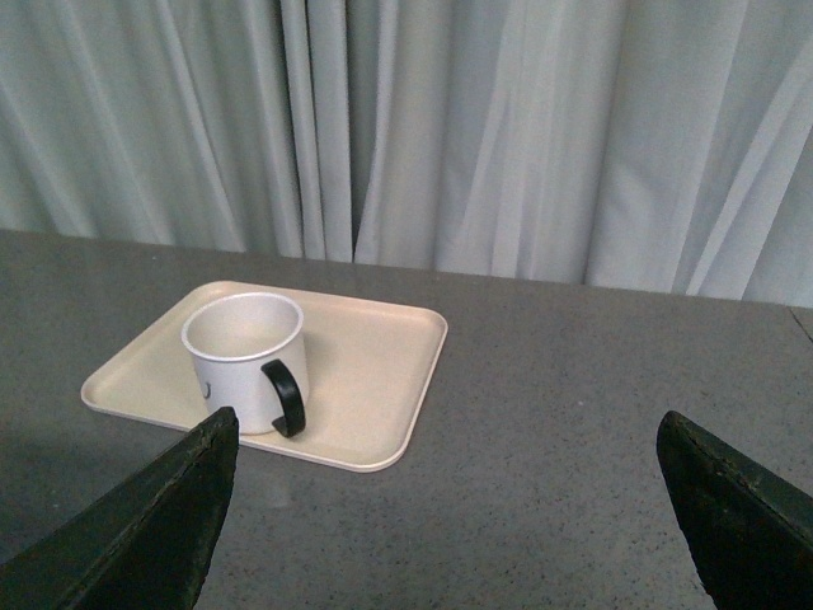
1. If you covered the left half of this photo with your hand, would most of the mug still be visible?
No
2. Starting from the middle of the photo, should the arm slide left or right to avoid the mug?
Right
